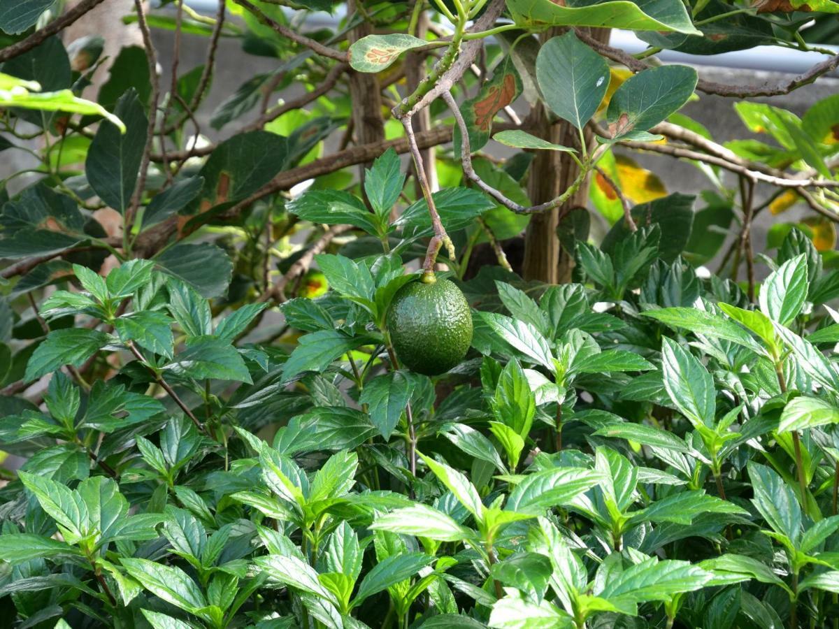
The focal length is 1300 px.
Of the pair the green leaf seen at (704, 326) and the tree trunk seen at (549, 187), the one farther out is the tree trunk.
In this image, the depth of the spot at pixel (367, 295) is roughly 3.8 ft.
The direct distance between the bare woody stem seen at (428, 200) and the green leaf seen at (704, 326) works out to 0.9 ft.
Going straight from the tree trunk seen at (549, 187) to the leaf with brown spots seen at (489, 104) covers 1.0 ft.
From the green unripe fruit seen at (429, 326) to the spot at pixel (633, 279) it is 1.4 ft.
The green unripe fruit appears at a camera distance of 3.7 ft.
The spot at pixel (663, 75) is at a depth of 4.2 ft.
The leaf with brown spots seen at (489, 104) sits 4.7 ft from the camera.
